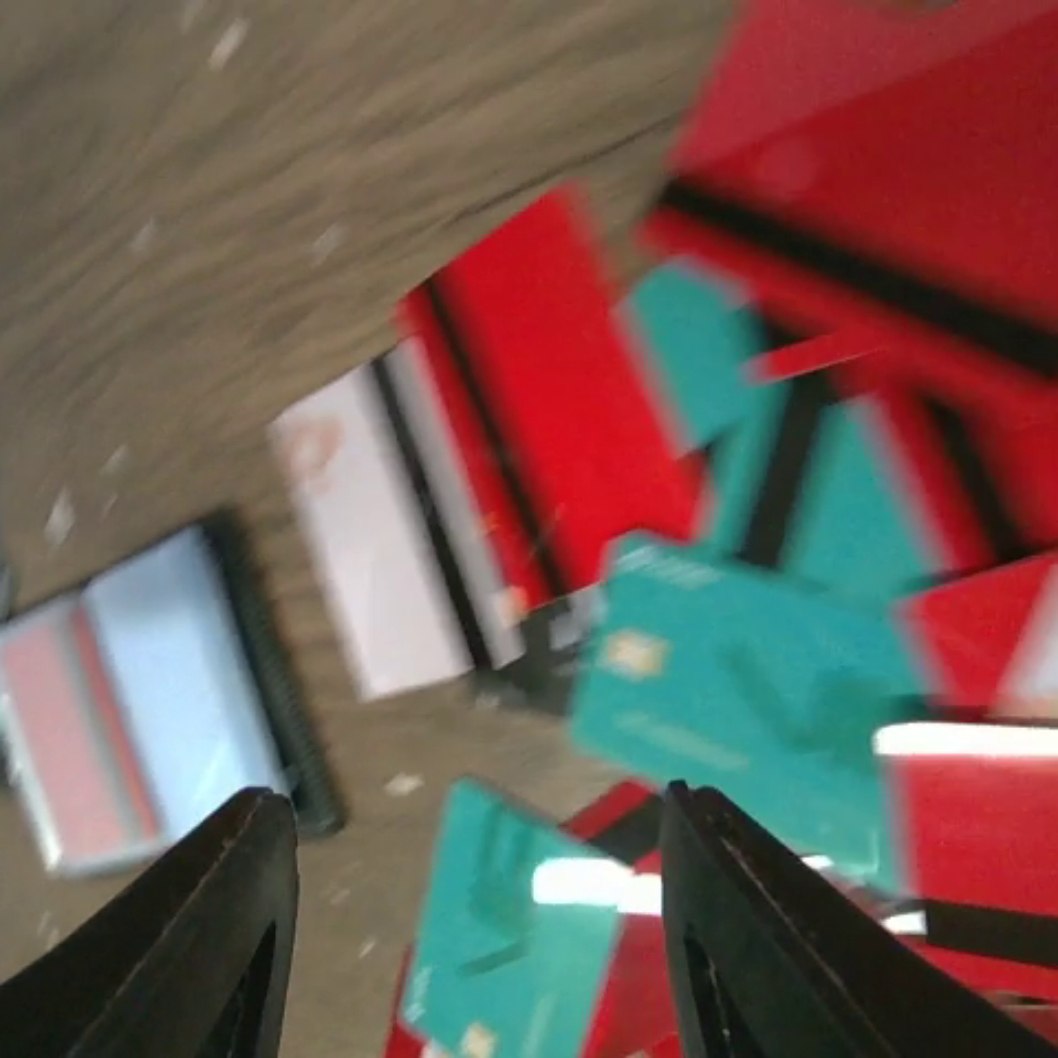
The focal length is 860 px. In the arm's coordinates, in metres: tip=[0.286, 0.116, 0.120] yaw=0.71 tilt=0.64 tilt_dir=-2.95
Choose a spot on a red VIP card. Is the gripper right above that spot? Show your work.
Red VIP card: at (571, 452)
Where the gripper would land: (742, 635)
Offset right in the image ~ -0.041 m
Offset up in the image ~ 0.037 m
Image right, in the arm's axes = (cos(yaw), sin(yaw)) = (cos(0.71), sin(0.71)) = (0.758, 0.652)
Image up, in the arm's axes = (-sin(yaw), cos(yaw)) = (-0.652, 0.758)
Move = offset right * image right + offset up * image up = -0.041 * (0.758, 0.652) + 0.037 * (-0.652, 0.758) = (-0.055, 0.001) m
Target = tip + move = (0.286, 0.116) + (-0.055, 0.001) = (0.231, 0.117) m
Distance to move = sqrt((-0.055)**2 + 0.001**2) = 0.055 m
Lined up (within 0.02 m)? 0.055 >= 0.02, so no
